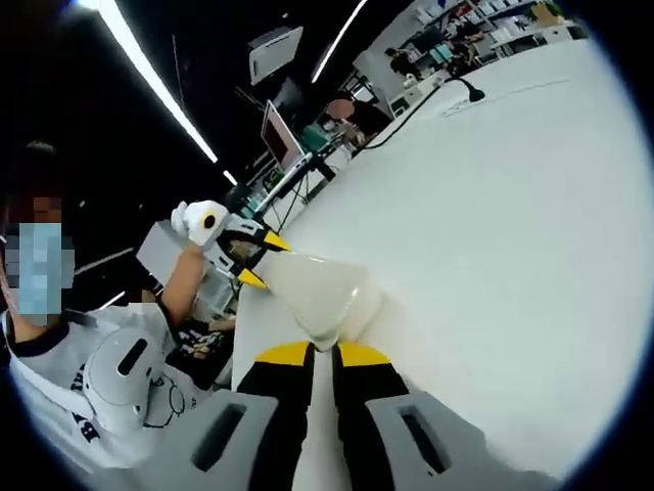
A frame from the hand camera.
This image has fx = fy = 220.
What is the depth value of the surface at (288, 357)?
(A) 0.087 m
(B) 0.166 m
(A) 0.087 m

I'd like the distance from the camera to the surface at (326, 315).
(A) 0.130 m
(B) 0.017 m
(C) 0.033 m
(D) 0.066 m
(A) 0.130 m

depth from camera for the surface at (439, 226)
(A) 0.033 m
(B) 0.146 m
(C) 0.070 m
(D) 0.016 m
(B) 0.146 m

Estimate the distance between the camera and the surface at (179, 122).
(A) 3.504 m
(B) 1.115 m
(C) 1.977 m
(C) 1.977 m

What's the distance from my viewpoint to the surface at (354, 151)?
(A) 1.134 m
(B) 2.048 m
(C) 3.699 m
(B) 2.048 m

